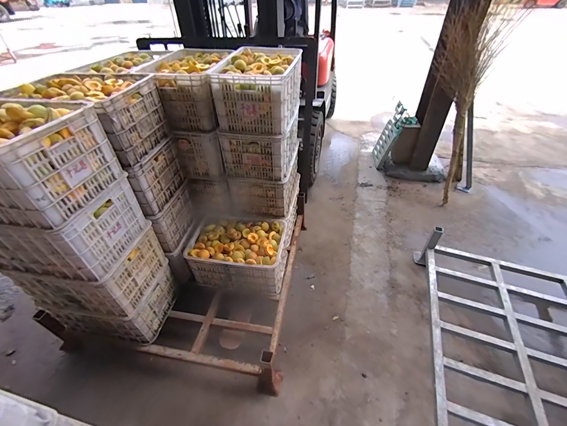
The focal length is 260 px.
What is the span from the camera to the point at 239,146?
4.257ft

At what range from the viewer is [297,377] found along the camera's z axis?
1.270m

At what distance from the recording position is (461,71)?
72.75 inches

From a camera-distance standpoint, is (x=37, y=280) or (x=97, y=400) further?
(x=97, y=400)

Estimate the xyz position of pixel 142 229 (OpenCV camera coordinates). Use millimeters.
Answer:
(-625, 74, 1159)

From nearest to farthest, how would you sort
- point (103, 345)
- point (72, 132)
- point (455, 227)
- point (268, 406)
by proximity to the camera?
point (72, 132) < point (268, 406) < point (103, 345) < point (455, 227)

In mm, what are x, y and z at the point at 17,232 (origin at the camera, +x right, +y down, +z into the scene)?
(-844, 60, 829)

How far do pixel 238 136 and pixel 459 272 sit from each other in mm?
1478

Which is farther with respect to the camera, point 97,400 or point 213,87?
point 97,400

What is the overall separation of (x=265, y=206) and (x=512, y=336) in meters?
1.351

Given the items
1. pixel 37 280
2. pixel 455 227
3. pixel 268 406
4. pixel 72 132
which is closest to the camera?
pixel 72 132

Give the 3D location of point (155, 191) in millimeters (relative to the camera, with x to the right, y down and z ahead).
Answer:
(-583, -99, 1189)

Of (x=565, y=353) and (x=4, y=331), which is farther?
(x=4, y=331)

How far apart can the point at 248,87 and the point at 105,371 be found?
1.609m

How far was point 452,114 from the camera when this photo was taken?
2037 mm

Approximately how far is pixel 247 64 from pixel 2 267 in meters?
1.353

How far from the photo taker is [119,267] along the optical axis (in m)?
1.044

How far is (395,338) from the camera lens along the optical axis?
133.8 cm

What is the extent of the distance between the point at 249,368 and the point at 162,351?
45.8 cm

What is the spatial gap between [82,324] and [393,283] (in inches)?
67.04

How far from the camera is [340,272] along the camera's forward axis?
1697mm

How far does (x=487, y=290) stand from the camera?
1543 millimetres

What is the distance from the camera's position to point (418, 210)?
2128mm
